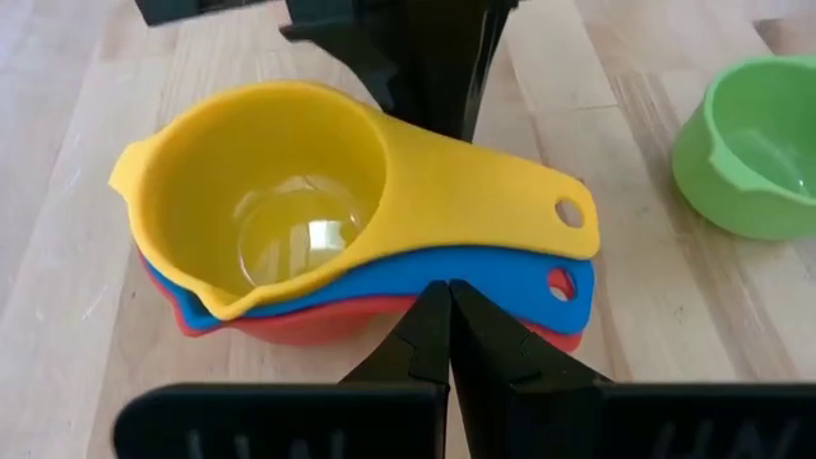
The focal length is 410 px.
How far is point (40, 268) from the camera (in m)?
0.175
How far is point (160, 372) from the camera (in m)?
0.154
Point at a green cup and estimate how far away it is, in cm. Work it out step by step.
Position in the image: (772, 142)
Edges: (743, 63), (743, 235)
Size in pixels = 235 − 63 = 172 px
Real size ≈ 7.0 cm
Depth = focal length × real size ÷ size in pixels = 410 × 7.0 ÷ 172 = 16.7 cm
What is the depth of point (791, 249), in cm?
17.1
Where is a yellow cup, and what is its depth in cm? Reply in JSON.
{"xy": [287, 185], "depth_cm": 15.6}
